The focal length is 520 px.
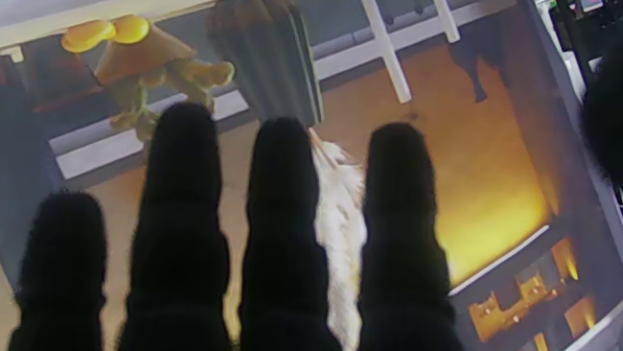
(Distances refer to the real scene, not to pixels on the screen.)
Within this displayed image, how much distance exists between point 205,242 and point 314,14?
63.8 centimetres

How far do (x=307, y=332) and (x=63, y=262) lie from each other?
54mm

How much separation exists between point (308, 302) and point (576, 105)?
0.952 m

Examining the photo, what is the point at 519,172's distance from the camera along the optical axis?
0.851m

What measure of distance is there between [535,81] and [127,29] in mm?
656

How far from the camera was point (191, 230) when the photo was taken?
0.109m

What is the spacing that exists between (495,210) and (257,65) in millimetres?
433

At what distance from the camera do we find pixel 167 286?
0.104 meters

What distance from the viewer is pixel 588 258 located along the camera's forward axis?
0.903 m

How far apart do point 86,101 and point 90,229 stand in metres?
0.505

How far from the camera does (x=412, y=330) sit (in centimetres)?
10.0

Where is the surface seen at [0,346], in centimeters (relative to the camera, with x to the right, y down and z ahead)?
(-31.8, 17.5, 53.3)

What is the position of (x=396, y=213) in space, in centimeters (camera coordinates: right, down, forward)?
(1.9, 0.8, 11.9)

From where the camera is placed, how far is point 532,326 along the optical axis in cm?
83.5

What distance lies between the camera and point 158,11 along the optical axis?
1.968 feet

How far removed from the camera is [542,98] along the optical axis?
2.912 ft

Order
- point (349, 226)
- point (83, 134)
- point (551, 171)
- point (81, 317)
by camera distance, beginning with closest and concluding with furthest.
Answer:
1. point (81, 317)
2. point (83, 134)
3. point (349, 226)
4. point (551, 171)

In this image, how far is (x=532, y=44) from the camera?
0.885m

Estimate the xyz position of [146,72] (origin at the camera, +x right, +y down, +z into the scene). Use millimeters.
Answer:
(-192, -120, 597)

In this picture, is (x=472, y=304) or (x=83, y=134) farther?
(x=472, y=304)

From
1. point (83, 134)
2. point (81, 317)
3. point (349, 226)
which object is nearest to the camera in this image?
point (81, 317)

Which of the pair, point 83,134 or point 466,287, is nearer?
point 83,134

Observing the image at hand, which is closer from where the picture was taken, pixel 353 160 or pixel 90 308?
pixel 90 308
